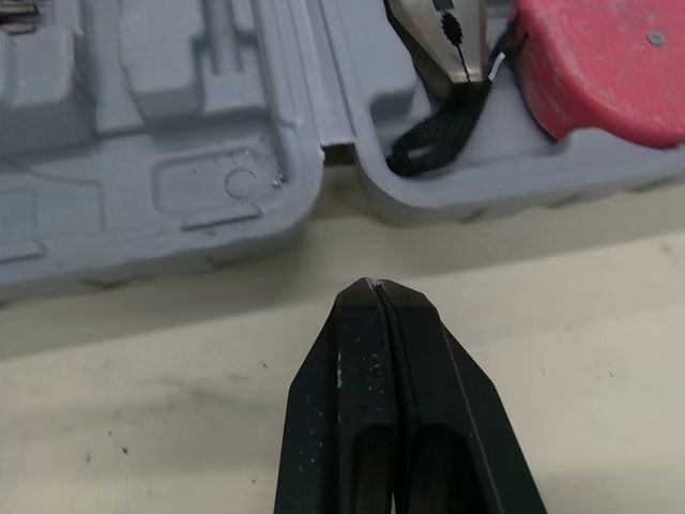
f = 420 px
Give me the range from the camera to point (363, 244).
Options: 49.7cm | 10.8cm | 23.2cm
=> 10.8cm
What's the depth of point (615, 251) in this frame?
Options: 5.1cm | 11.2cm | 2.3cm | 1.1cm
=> 11.2cm
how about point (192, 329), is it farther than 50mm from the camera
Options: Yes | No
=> Yes
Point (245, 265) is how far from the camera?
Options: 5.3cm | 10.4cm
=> 10.4cm
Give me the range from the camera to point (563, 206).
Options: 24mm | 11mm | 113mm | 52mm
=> 113mm
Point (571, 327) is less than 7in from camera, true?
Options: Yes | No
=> Yes
